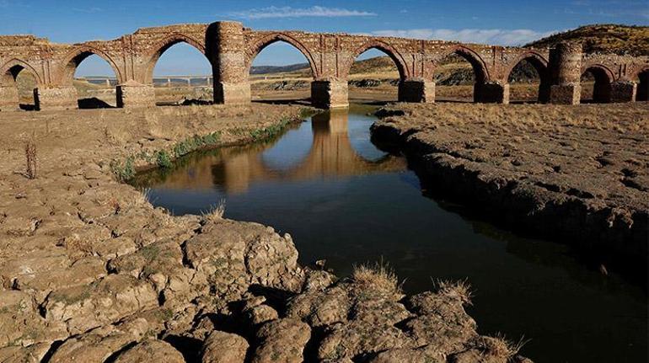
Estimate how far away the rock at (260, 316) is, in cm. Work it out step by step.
Endpoints: (247, 318), (275, 309)
Real size ≈ 27.1 cm
Size in pixels = √((275 − 247)² + (318 − 309)²) = 29 px
Focal length ≈ 470 px
Distance from the camera = focal length × real size / size in pixels = 470 × 27.1 / 29 = 439.2 cm
